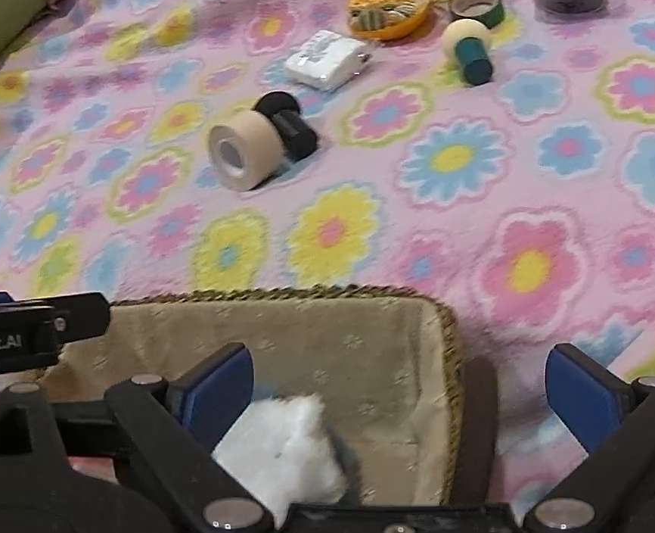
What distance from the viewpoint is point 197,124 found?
0.464m

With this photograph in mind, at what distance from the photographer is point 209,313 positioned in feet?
1.027

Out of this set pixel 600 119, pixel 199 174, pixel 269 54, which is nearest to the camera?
pixel 600 119

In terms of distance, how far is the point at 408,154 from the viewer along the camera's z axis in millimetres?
342

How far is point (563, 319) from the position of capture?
0.243m

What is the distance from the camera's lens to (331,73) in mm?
418

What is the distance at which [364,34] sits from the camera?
0.456m

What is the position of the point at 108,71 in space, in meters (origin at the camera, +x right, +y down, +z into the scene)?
(-0.243, -0.203, 0.554)

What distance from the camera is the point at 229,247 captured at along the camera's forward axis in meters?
0.333

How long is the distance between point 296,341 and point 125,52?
0.440 meters

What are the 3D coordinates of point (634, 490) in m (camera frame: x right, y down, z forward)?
(0.037, 0.029, 0.059)

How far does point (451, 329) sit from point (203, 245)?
16.6 centimetres

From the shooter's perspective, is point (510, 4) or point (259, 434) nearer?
point (259, 434)

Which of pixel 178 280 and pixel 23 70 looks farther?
pixel 23 70

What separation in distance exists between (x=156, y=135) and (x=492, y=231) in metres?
0.315

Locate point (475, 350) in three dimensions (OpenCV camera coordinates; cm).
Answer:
(6.9, 4.0, 26.0)

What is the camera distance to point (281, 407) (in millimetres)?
254

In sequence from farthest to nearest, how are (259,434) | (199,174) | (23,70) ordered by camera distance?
(23,70) → (199,174) → (259,434)

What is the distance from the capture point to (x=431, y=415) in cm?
22.6

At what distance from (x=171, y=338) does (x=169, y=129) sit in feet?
0.714

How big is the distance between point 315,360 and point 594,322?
0.478 feet

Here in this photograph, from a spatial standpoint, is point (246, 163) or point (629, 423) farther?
point (246, 163)

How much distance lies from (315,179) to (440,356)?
6.10 inches
